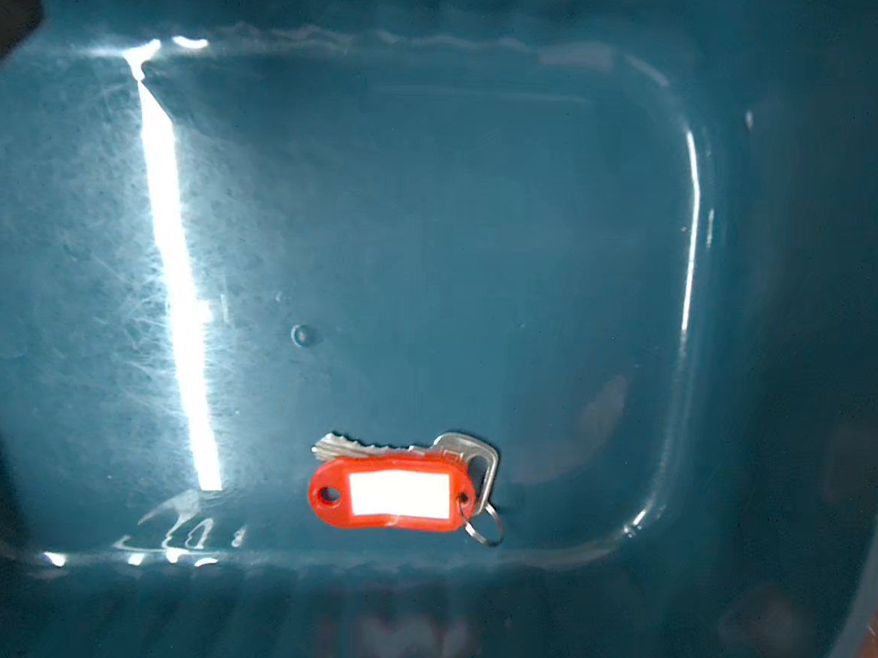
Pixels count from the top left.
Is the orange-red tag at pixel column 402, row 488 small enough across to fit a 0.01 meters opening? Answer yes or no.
No.
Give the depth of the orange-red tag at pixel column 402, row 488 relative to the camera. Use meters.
Approximately 0.152 meters.
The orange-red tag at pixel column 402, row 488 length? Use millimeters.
Approximately 49 millimeters.
